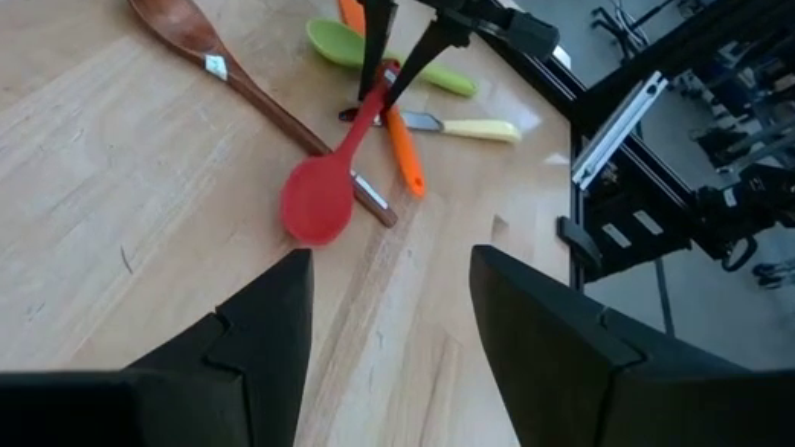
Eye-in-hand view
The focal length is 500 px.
**Reading the image from its left edge, does the orange handle at [405, 151] come later than the wooden spoon at [160, 2]?**
yes

**Sweeping a sheet leftward across the whole view, which ends up covered first: the wooden spoon at [160, 2] or the orange handle at [405, 151]?**
the orange handle

**Scanning upward from the bottom edge of the image, which of the wooden spoon at [160, 2] or the orange handle at [405, 151] do you hit last?**
the wooden spoon

